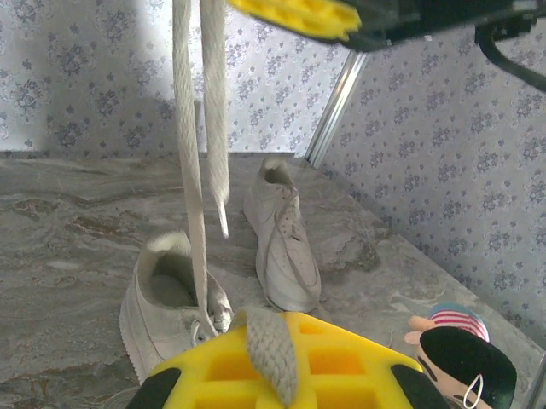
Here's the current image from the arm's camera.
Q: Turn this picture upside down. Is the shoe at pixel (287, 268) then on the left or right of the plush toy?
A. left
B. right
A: B
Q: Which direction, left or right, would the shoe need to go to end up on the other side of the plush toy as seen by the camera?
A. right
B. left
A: A
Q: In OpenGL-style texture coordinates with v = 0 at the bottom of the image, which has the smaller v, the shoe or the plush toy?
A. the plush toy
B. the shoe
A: A
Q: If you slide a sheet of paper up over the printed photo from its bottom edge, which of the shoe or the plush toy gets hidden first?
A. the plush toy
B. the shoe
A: A
